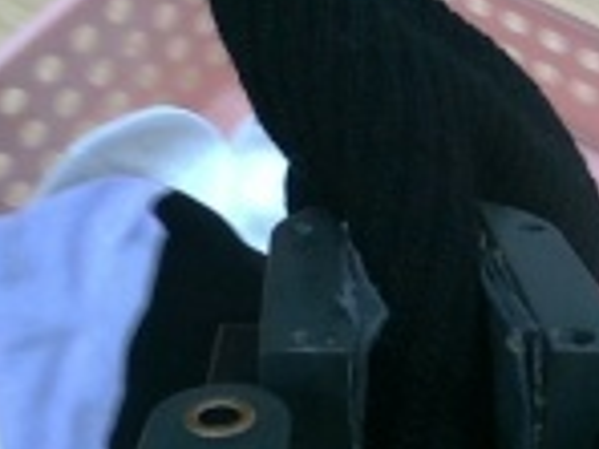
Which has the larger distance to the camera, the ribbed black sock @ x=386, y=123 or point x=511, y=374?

the ribbed black sock @ x=386, y=123

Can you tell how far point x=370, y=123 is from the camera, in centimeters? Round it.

about 10 cm

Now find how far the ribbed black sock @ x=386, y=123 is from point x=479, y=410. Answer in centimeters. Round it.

about 3 cm

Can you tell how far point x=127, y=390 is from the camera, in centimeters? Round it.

about 26 cm

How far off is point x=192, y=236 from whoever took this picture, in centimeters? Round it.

about 26 cm

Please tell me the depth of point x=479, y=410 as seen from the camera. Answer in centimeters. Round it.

about 9 cm

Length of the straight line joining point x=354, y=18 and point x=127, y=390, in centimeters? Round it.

about 17 cm

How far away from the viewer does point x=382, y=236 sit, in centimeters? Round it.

about 9 cm

